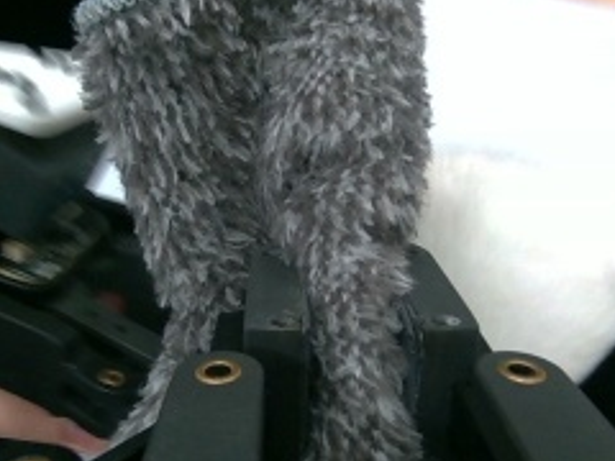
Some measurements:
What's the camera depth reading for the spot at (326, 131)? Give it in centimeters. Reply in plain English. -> The depth is 9.4 cm.
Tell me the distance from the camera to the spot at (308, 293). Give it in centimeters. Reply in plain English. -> I'd estimate 9.0 cm.
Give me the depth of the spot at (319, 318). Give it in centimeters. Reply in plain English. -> 8.7 cm, roughly.
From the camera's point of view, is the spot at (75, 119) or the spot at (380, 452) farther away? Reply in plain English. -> It's the spot at (75, 119).
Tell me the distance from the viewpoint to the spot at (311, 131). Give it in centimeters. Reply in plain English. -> Its depth is about 9.5 cm.
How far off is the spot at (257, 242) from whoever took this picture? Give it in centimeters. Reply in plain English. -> Depth: 11.0 cm.
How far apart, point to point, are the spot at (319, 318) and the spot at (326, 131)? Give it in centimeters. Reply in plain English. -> The distance is about 3.1 cm.
